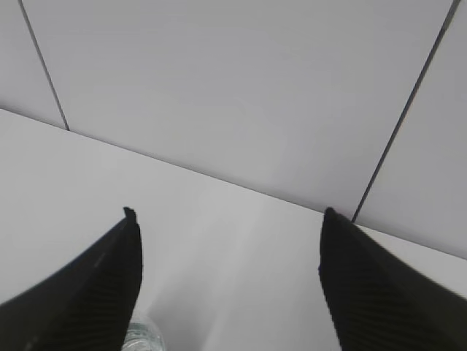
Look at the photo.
Q: Figure out whether the bottle lies left or right of the hand.
A: Left
Q: I'm the arm. In my wrist camera, how far is the bottle above or below where I'm pointing?
A: Down by 13.4 centimetres
